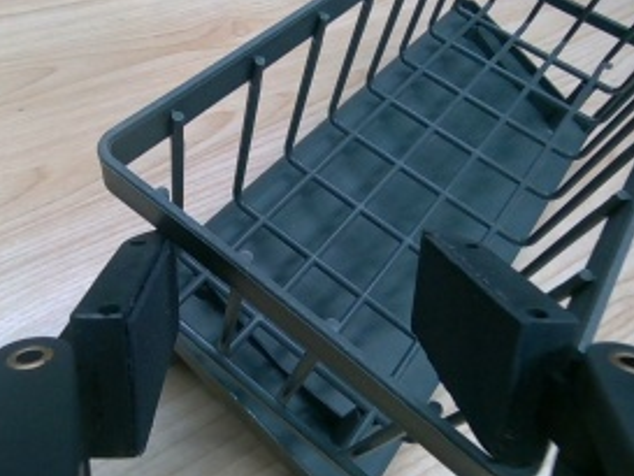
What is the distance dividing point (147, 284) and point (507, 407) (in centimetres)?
5.7

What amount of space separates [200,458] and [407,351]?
7.9 centimetres

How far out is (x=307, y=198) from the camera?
212 millimetres

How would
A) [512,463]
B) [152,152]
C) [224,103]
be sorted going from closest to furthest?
[512,463] < [152,152] < [224,103]

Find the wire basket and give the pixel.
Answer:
(454, 159)

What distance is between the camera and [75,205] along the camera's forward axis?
0.198 m

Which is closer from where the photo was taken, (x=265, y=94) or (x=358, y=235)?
(x=358, y=235)

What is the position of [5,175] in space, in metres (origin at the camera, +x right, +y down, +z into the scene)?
(-0.132, -0.027, 0.198)

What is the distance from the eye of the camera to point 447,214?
22.1cm

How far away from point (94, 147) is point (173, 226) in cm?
15.1

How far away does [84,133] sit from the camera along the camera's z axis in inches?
8.63

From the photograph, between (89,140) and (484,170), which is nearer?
(89,140)

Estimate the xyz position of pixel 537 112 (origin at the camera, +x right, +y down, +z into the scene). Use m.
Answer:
(0.113, -0.065, 0.278)

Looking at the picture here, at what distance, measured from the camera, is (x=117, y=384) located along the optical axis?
7.0cm

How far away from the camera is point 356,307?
180 mm

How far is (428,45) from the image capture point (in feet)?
0.948

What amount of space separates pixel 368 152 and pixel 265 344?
0.109 meters

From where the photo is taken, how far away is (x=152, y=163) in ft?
0.735
